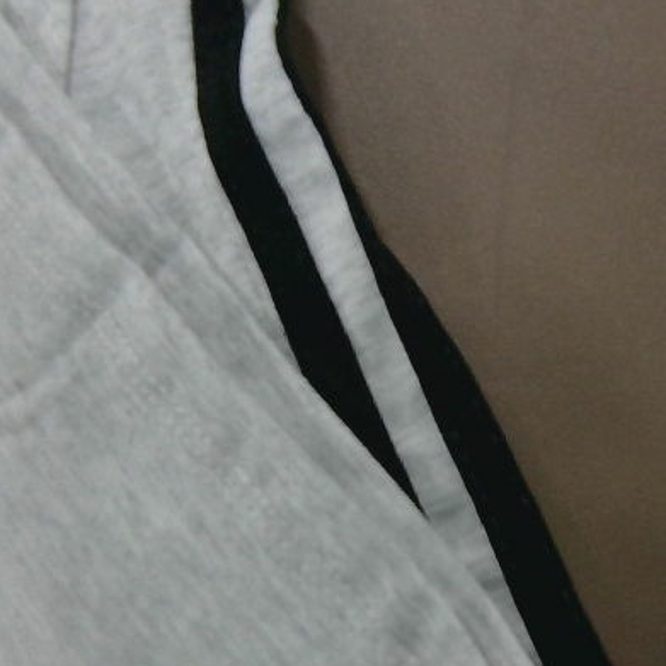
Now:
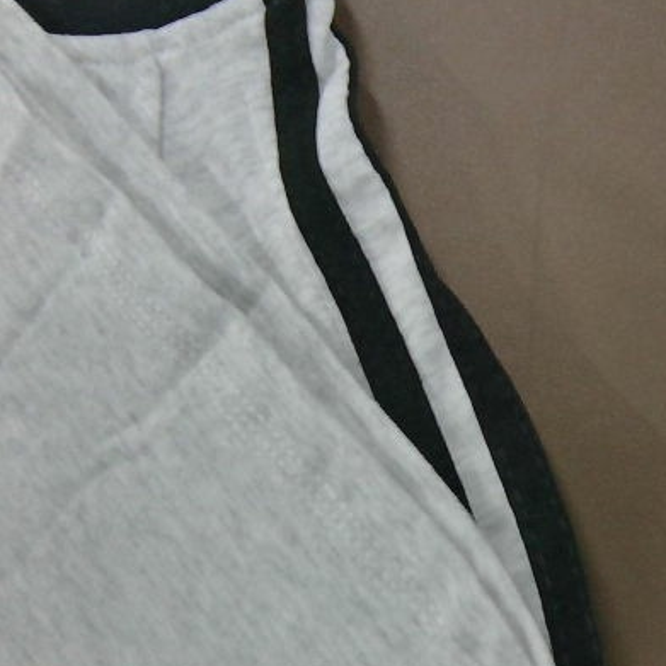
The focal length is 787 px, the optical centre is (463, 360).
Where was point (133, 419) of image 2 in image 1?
[19, 387]
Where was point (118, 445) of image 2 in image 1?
[1, 417]
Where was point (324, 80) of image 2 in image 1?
[251, 8]
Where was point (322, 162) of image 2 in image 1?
[246, 101]
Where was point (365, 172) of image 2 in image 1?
[294, 114]
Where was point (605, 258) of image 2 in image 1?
[563, 219]
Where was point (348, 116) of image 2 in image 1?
[276, 49]
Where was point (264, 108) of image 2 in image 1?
[185, 39]
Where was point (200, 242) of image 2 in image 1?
[105, 188]
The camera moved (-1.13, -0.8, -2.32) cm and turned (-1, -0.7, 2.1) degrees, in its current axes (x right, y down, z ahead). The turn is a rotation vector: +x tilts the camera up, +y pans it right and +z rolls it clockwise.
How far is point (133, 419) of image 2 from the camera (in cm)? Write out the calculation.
Same point in image 1: (19, 387)
Lens distortion: small
With the camera's turn undone = (19, 387) rotated by (1, 0.7, -2.1) degrees = (33, 389)
Disparity in x = 33 - 133 = -100 px
Pixels from centre = 33 - 463 = -430 px
Depth = (focal length * move right - pixels from centre * move ahead) / disparity = (787 * (-1.13) - (-430) * (-2.32)) / (-100) = (-889.31 - 997.6) / (-100) = -1886.91 / (-100) = 18.9 cm
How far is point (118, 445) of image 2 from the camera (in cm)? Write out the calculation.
Same point in image 1: (1, 417)
Lens distortion: small
With the camera's turn undone = (1, 417) rotated by (1, 0.7, -2.1) degrees = (17, 419)
Disparity in x = 17 - 118 = -101 px
Pixels from centre = 17 - 463 = -446 px
Depth = (focal length * move right - pixels from centre * move ahead) / disparity = (787 * (-1.13) - (-446) * (-2.32)) / (-101) = (-889.31 - 1034.72) / (-101) = -1924.03 / (-101) = 19.0 cm
